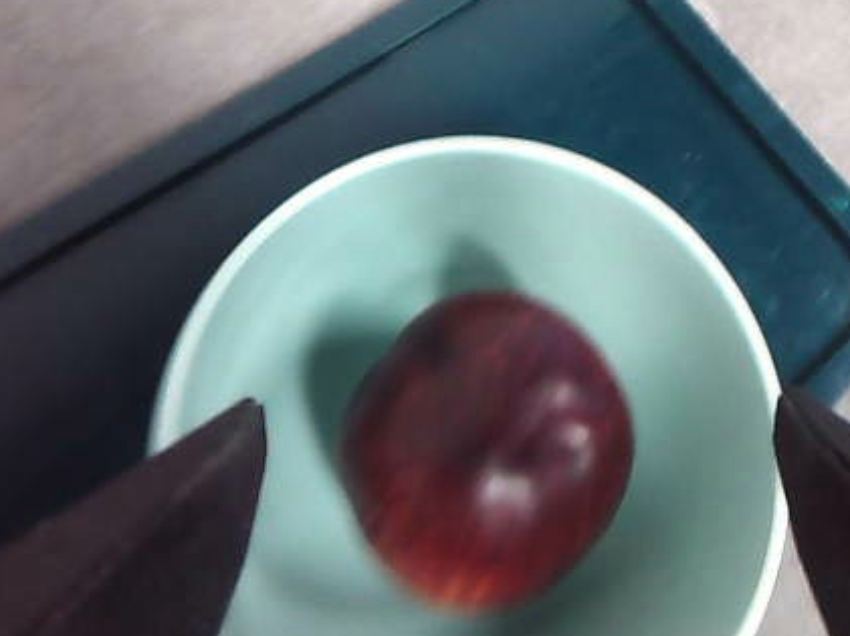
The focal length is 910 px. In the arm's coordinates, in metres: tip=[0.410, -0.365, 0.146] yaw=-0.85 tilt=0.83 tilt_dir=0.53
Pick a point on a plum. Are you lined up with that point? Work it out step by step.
Plum: at (487, 449)
Where the gripper would land if lowered vertically: (470, 484)
Offset right in the picture ≈ 0.003 m
Offset up in the picture ≈ 0.007 m
Picture right, in the arm's axes = (cos(yaw), sin(yaw)) = (cos(-0.85), sin(-0.85)) = (0.660, -0.751)
Picture up, in the arm's axes = (-sin(yaw), cos(yaw)) = (0.751, 0.660)
Move = offset right · picture right + offset up · picture up = 0.003 · (0.660, -0.751) + 0.007 · (0.751, 0.660) = (0.007, 0.002) m
Target = tip + move = (0.410, -0.365) + (0.007, 0.002) = (0.417, -0.363) m
Length of the move = √(0.007² + 0.002²) = 0.007 m
Lined up (within 0.02 m)? 0.007 < 0.02, so yes
